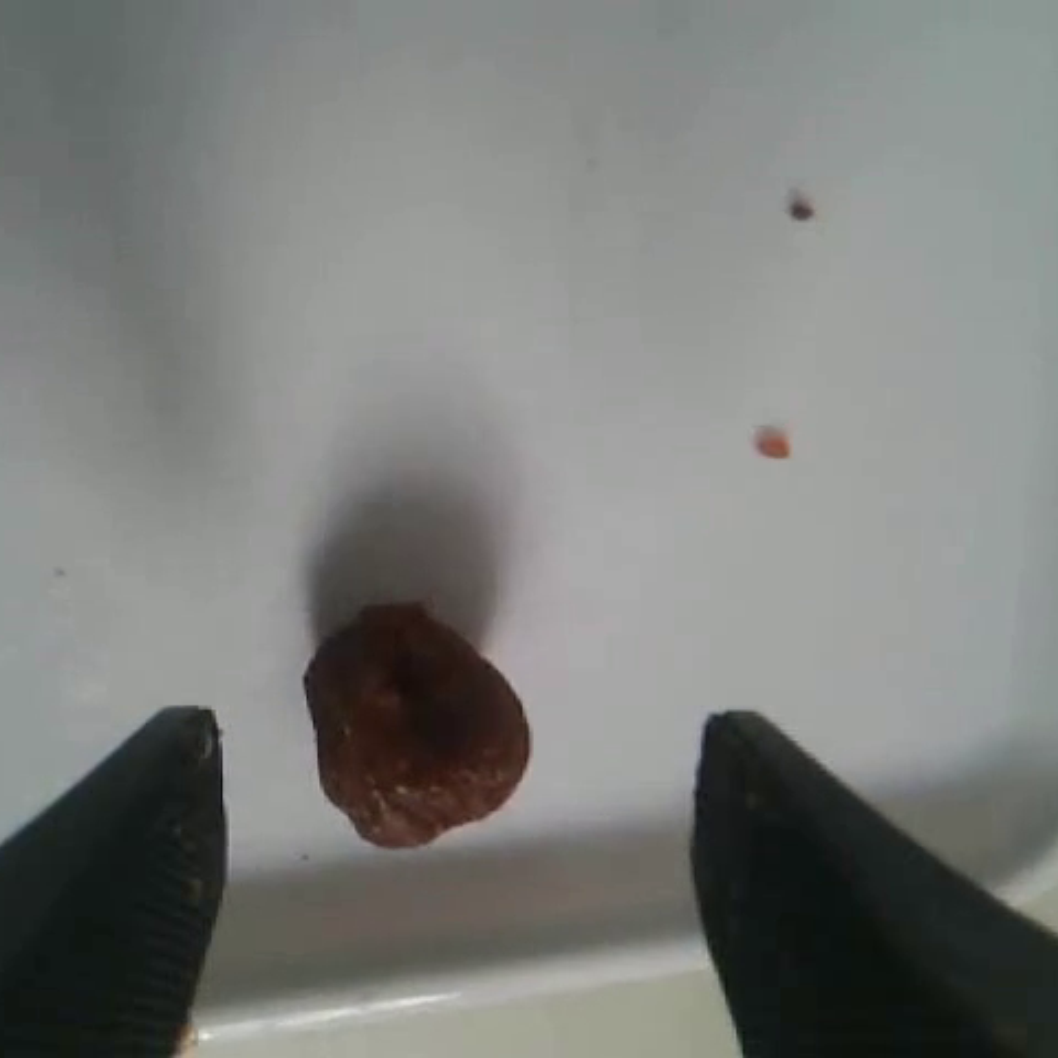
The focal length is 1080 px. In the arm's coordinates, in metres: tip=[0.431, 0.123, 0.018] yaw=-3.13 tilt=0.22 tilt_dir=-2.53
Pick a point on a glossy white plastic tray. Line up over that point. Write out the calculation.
Glossy white plastic tray: pixel (245, 320)
Spot straight below the gripper: (433, 721)
Offset right in the image ≈ -0.021 m
Offset up in the image ≈ 0.046 m
Image right, in the arm's axes = (cos(yaw), sin(yaw)) = (cos(-3.13), sin(-3.13)) = (-1.000, -0.012)
Image up, in the arm's axes = (-sin(yaw), cos(yaw)) = (0.012, -1.000)
Move = offset right × image right + offset up × image up = -0.021 × (-1.000, -0.012) + 0.046 × (0.012, -1.000) = (0.022, -0.046) m
New position = tip + move = (0.431, 0.123) + (0.022, -0.046) = (0.453, 0.077) m
Distance to move = √(0.022² + (-0.046)²) = 0.051 m
Already lined up (within 0.02 m)? 0.051 ≥ 0.02, so no
